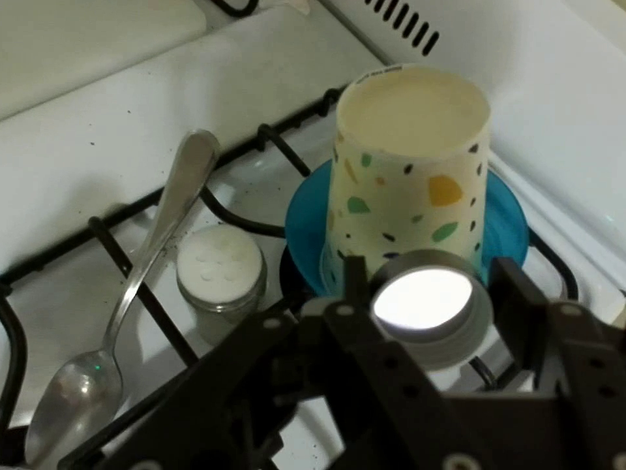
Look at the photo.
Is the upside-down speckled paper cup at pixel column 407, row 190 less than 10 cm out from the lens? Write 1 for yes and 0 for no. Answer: 0
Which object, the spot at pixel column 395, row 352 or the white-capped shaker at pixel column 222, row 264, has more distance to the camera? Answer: white-capped shaker at pixel column 222, row 264
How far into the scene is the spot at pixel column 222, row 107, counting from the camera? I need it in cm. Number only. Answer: 34
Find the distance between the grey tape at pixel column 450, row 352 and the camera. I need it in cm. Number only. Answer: 16
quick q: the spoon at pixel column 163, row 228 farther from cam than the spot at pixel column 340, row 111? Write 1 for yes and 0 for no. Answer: 1
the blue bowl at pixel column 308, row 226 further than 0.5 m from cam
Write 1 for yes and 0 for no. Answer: 0
